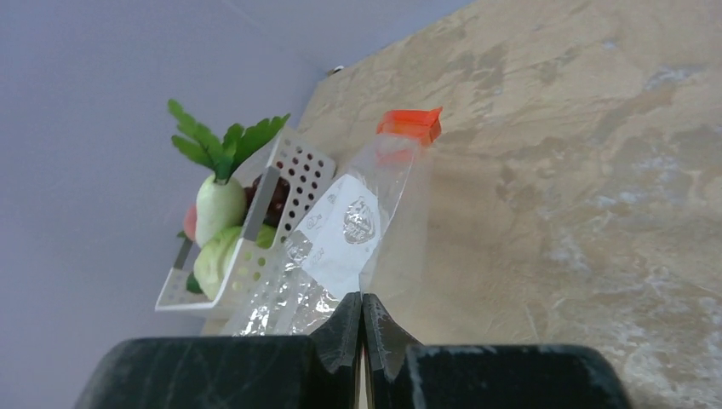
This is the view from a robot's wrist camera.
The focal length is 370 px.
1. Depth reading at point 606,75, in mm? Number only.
210
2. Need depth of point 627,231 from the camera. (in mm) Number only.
168
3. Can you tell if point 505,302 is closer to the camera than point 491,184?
Yes.
